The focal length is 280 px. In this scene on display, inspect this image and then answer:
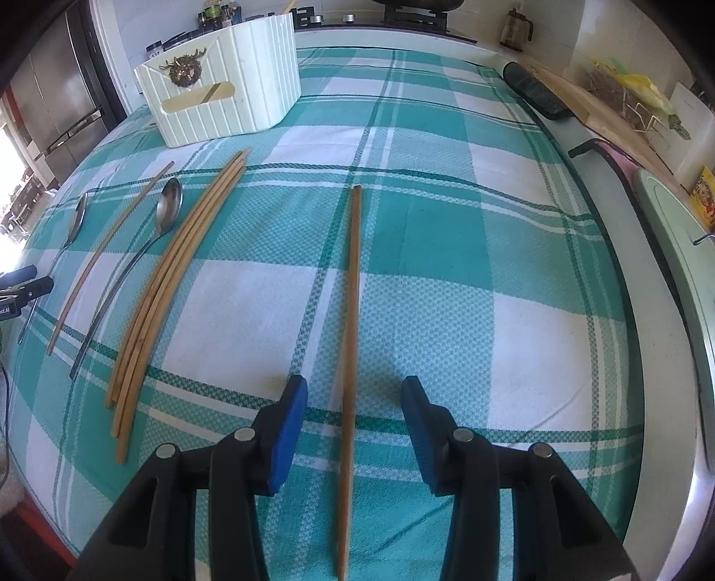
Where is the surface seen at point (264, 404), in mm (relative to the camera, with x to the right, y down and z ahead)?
(-42, 46, 121)

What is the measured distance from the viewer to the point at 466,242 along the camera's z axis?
0.159 meters

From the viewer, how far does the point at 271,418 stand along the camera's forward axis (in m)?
0.080

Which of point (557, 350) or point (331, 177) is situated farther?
point (331, 177)

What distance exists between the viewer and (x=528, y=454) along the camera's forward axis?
60mm

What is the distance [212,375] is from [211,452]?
7.0cm

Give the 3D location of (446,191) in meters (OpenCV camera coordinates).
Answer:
(0.069, -0.087, 0.180)

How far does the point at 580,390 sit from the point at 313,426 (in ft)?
0.497

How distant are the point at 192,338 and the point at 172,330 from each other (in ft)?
0.058

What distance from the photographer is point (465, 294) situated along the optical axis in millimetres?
143

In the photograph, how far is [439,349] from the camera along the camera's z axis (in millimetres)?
131

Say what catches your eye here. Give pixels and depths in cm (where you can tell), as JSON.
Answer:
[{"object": "dark handle", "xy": [536, 93]}, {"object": "green lid", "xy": [679, 233]}, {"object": "cream utensil holder", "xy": [223, 85]}, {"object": "small spoon", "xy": [165, 214], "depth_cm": 16.4}, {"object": "single wooden chopstick", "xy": [352, 339], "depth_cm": 13.5}]

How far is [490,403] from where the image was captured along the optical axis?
0.387 feet

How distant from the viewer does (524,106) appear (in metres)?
0.265

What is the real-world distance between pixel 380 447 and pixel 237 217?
168 millimetres

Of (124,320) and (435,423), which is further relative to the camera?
(124,320)

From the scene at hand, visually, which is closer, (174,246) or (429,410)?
(429,410)

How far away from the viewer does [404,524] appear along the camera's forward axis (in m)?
0.095
